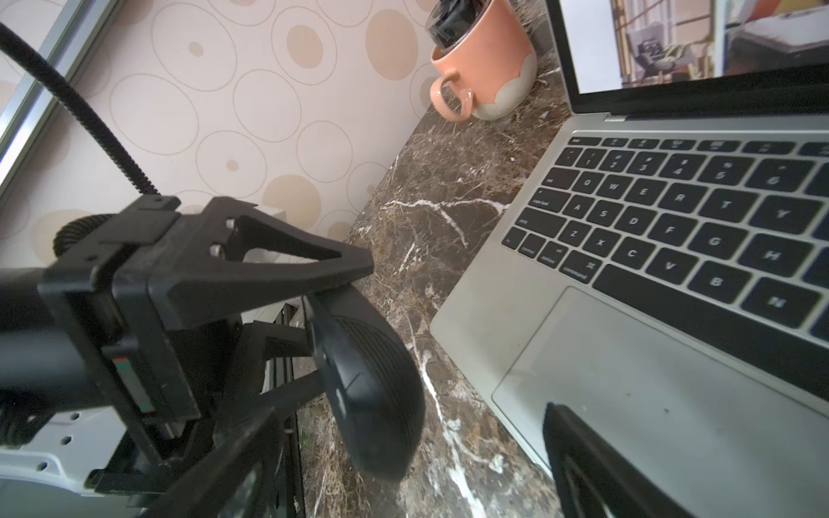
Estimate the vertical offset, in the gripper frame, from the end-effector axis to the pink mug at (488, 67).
up by 11.7 centimeters

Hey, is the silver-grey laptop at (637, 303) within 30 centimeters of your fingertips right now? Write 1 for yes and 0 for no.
1

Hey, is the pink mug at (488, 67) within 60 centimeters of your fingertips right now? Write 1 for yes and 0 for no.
1

